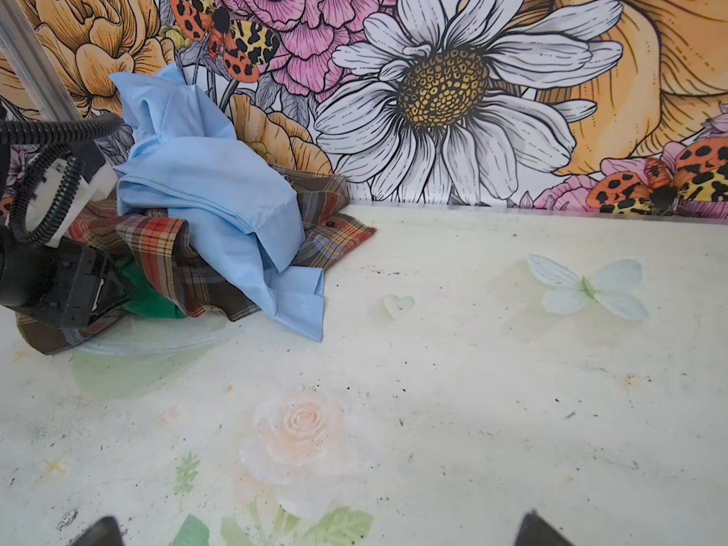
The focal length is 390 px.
(1) Do the jaws appear to the right of the light blue cloth near [204, 183]?
Solution: Yes.
(2) what sideways direction should the small emerald-green cloth near [153, 302] move in to be centred in the image horizontally?
Solution: Right.
(3) Which way does the small emerald-green cloth near [153, 302] have to go in the picture to reach the light blue cloth near [204, 183]? Up or down?
Solution: Up.
